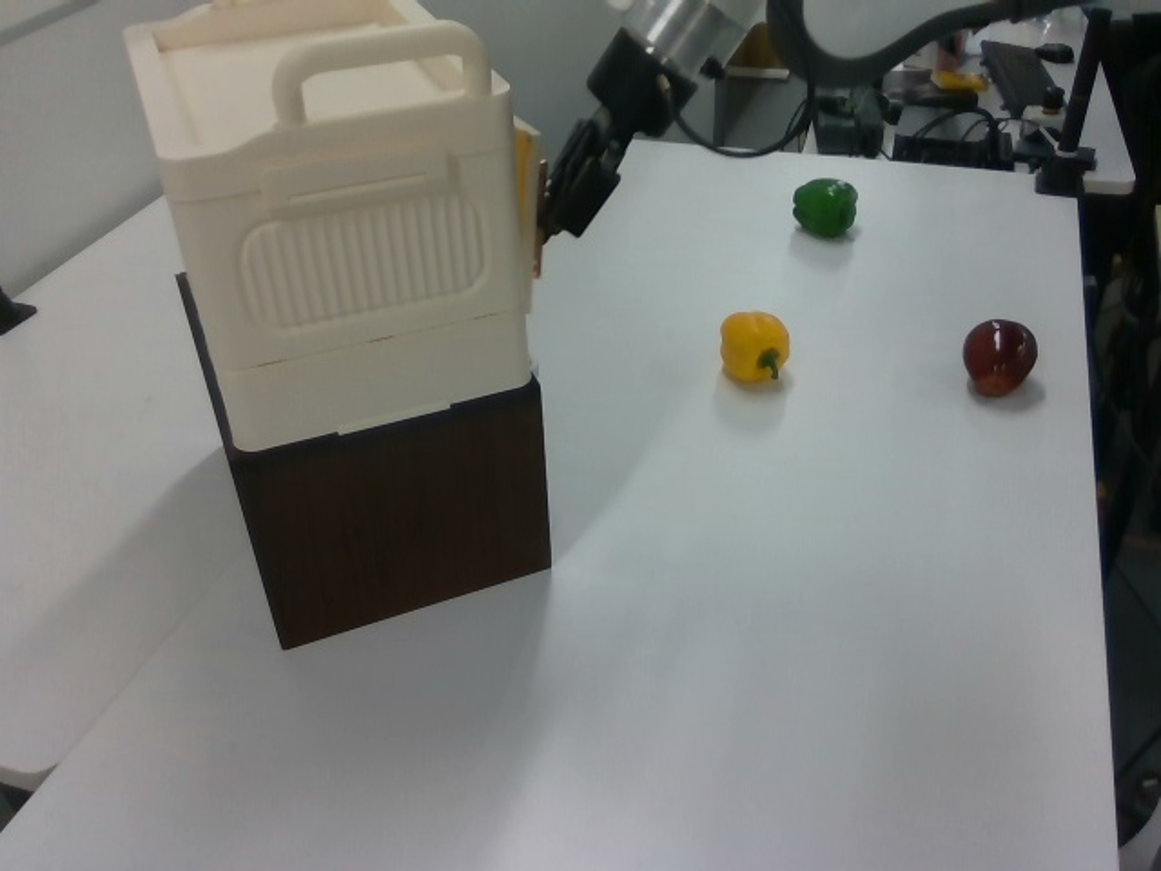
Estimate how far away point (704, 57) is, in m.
0.820
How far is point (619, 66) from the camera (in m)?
0.836
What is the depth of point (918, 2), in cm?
70.6
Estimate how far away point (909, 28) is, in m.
0.712
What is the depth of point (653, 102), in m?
0.839
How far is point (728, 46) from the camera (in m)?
0.824
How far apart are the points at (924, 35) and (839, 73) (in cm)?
5.8
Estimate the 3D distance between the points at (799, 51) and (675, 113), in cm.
14.3
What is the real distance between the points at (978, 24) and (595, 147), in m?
0.286
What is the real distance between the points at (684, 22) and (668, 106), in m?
0.064
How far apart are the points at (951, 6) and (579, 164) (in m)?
0.298
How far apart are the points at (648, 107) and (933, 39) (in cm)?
21.4
